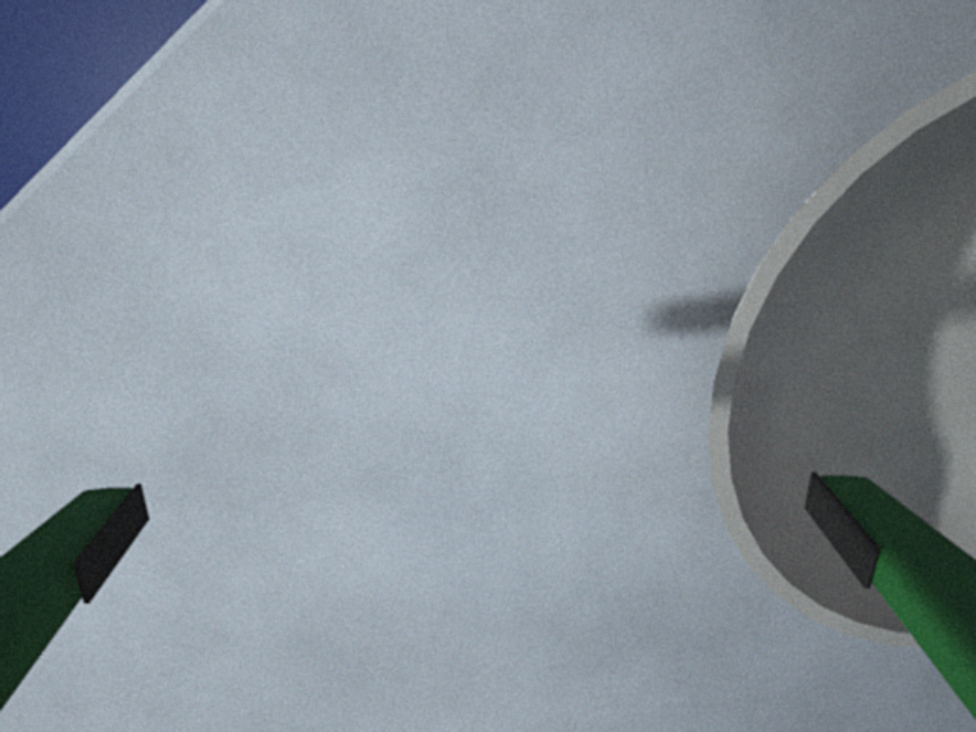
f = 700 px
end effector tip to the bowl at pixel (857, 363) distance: 3.2 in
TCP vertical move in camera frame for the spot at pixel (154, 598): down
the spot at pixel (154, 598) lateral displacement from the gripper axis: left by 2.6 in
